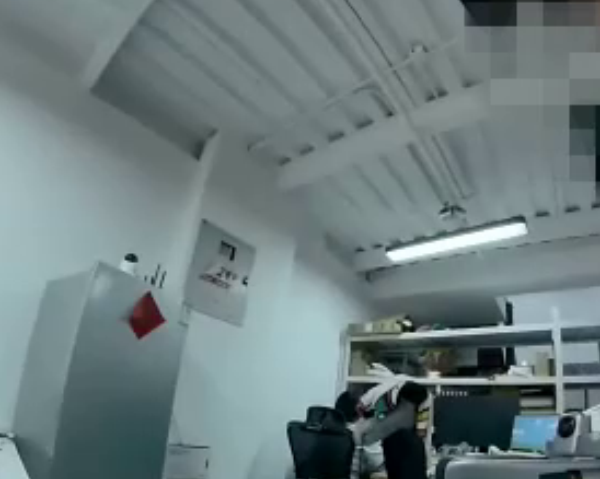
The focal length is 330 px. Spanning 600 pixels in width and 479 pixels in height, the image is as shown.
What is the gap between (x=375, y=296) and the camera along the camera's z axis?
3.902 meters

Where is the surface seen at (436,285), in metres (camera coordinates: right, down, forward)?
(1.519, 0.467, 3.489)

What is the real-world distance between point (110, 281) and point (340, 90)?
172.7cm

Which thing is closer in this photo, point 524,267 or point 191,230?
point 191,230

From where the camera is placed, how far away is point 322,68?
198.9 centimetres

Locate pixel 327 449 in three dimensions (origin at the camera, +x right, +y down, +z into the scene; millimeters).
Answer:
(170, 1314, 1793)

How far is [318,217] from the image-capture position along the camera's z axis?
347.8cm

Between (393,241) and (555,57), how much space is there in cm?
240.5

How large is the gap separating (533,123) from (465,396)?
1955mm

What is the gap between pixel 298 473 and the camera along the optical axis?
1851 millimetres

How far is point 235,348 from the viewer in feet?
6.753

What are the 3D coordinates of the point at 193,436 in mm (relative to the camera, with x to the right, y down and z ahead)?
(-636, 1111, 1635)

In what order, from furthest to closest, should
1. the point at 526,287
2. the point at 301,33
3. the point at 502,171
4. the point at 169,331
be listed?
the point at 526,287
the point at 502,171
the point at 301,33
the point at 169,331

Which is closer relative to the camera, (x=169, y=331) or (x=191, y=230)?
(x=169, y=331)

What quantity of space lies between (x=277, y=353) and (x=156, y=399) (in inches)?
52.58

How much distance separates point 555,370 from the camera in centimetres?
198.5

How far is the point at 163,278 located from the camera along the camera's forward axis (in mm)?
1744

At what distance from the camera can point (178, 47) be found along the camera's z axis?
75.72 inches

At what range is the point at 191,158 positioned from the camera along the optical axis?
8.058 feet

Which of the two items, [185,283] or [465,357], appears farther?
[465,357]

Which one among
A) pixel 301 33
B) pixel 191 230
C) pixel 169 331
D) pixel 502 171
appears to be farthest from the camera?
pixel 502 171

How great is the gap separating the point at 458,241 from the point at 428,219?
738 mm

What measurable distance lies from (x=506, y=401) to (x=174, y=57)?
10.179ft
